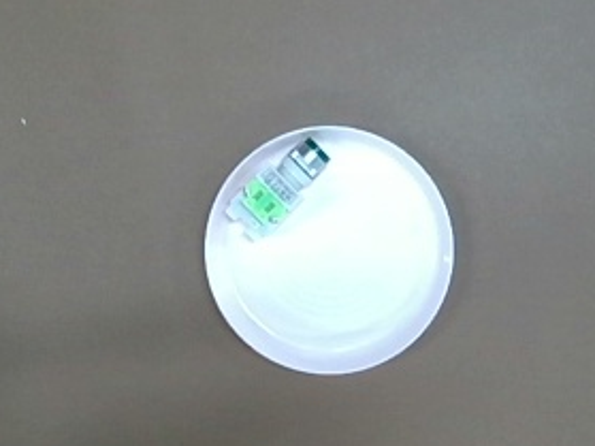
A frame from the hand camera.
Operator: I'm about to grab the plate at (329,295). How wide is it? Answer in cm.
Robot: Close to 18.4cm.
